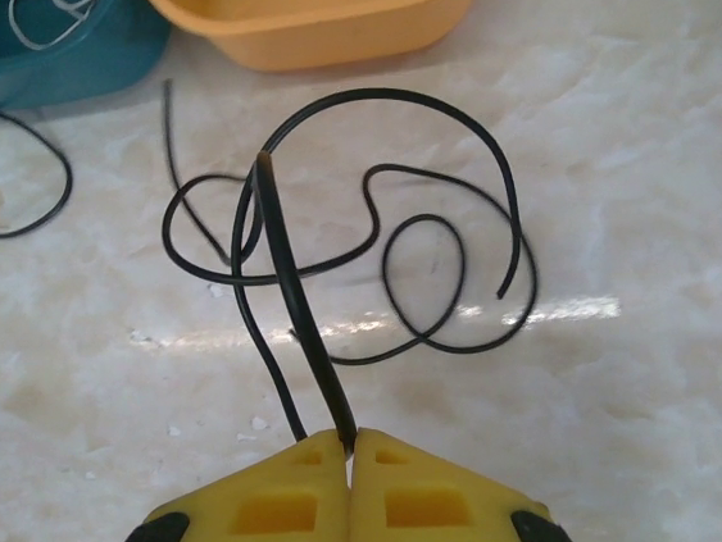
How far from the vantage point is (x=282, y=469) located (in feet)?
0.247

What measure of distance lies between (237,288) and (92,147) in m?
0.123

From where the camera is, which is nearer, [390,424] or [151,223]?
[390,424]

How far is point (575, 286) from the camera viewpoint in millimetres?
245

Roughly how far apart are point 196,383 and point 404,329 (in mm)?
114

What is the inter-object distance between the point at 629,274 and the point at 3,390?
1.116 feet

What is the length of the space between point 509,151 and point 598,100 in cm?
4.9

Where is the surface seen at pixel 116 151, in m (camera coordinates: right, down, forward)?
(-0.140, -0.068, 0.281)

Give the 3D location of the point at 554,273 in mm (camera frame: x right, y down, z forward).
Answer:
(93, 1, 246)

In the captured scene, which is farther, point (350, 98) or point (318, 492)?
point (350, 98)

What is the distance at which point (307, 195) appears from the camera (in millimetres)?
265

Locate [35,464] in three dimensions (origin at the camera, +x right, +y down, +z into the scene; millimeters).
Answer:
(-182, 108, 273)

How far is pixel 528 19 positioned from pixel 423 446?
221mm

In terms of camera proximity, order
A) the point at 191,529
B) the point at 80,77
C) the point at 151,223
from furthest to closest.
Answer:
the point at 151,223, the point at 80,77, the point at 191,529

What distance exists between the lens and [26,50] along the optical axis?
0.289m

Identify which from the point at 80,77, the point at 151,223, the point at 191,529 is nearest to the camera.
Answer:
the point at 191,529

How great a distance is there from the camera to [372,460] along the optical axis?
0.079 m

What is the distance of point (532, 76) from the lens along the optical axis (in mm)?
254

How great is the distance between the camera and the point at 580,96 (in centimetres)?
25.1

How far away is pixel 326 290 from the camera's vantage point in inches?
10.23

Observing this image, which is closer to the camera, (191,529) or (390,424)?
(191,529)

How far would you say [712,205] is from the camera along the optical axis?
24.0cm

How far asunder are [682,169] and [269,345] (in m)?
0.219
